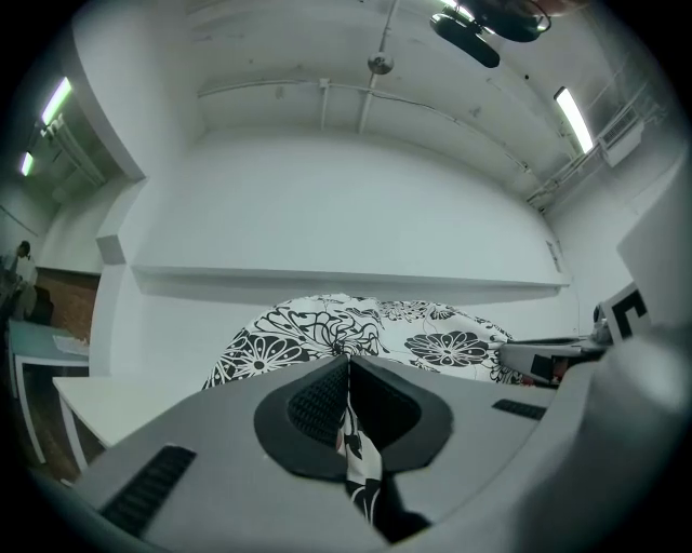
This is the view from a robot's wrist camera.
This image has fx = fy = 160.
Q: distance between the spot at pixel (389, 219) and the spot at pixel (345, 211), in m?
0.105
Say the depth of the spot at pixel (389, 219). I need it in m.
0.360
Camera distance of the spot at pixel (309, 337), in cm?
14.3
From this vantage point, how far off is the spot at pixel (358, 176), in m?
0.351
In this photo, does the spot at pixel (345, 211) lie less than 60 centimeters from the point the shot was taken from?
yes
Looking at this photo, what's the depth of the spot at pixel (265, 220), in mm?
318
